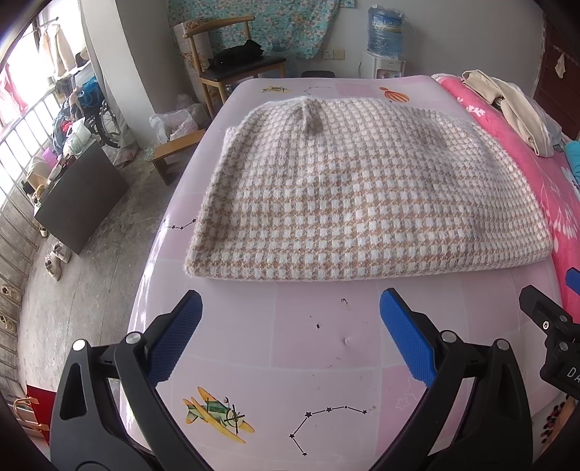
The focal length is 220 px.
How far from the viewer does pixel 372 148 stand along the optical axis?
219 mm

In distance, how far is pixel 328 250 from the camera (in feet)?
0.63

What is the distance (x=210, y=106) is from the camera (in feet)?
3.84

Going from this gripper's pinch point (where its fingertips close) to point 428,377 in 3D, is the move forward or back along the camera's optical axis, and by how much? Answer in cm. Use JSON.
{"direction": "back", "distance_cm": 7.5}

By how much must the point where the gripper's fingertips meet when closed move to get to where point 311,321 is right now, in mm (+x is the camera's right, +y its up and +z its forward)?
(18, -46, 56)

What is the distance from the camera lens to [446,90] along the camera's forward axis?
407 mm

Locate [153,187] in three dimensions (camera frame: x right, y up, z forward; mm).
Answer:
(-757, 238, 1042)

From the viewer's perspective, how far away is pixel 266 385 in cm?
15.9

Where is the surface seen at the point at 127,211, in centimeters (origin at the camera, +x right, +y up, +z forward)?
(-89.6, 11.0, 97.8)

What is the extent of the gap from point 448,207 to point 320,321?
0.17 meters

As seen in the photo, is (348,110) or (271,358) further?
(348,110)

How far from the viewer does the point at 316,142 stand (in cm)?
24.0

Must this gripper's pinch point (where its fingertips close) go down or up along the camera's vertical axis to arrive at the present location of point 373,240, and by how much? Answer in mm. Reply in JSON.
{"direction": "up", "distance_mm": 27}

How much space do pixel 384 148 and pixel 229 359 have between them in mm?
263

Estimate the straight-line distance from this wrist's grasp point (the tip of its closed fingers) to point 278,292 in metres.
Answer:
0.08

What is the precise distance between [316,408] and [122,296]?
37.01 inches

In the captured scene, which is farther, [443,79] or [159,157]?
[159,157]

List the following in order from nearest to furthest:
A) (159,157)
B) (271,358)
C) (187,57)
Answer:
(271,358), (159,157), (187,57)

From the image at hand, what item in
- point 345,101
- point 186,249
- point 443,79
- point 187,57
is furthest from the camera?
point 187,57

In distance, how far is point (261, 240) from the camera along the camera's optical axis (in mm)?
212

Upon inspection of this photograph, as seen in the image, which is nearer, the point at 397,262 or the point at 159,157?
the point at 397,262

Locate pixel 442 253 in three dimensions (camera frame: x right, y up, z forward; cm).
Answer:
(13.8, -2.0, 17.0)

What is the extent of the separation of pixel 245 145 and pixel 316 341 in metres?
0.24

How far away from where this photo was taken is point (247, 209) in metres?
0.22

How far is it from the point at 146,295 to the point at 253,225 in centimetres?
15.6

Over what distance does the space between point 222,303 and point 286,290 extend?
6.5cm

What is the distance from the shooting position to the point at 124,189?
3.440 ft
